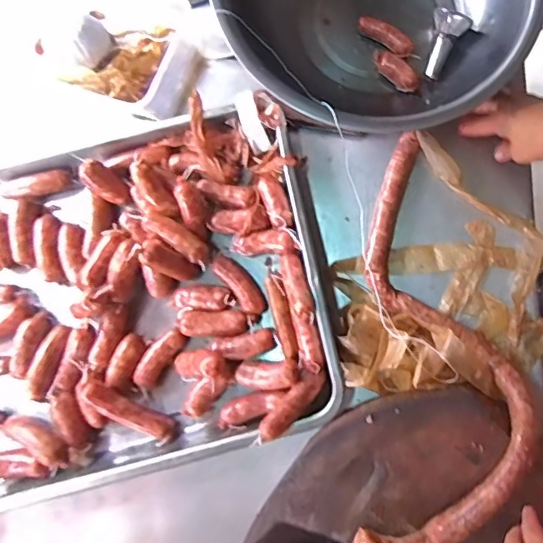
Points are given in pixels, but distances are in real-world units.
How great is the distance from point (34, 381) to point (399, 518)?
42.8cm

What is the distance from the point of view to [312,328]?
60.6cm

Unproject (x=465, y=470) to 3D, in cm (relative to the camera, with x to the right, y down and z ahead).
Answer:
(19.2, 18.9, 49.9)

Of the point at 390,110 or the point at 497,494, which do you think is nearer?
the point at 497,494

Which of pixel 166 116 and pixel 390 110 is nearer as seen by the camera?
pixel 390 110

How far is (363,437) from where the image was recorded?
52.7 cm

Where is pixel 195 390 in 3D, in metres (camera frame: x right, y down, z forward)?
(-0.073, 0.124, 0.638)

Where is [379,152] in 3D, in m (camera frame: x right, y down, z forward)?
(0.140, -0.153, 0.618)

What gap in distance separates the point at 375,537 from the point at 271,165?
40.0 centimetres

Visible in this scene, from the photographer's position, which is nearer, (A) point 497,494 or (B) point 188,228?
(A) point 497,494

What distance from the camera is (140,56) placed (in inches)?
26.25

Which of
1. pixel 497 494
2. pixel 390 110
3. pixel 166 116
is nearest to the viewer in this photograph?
pixel 497 494

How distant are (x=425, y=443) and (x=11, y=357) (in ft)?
1.604

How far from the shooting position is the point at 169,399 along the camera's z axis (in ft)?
2.254

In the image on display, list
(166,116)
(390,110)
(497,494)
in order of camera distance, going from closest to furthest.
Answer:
1. (497,494)
2. (390,110)
3. (166,116)

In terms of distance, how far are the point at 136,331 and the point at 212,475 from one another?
0.188m

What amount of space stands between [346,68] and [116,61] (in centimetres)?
28.7

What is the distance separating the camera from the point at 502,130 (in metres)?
0.506

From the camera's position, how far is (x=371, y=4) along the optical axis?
2.049 feet

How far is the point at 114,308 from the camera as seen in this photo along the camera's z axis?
26.44 inches

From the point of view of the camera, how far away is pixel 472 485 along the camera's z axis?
0.495m

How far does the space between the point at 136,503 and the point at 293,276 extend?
307 millimetres

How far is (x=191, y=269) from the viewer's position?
0.644 metres
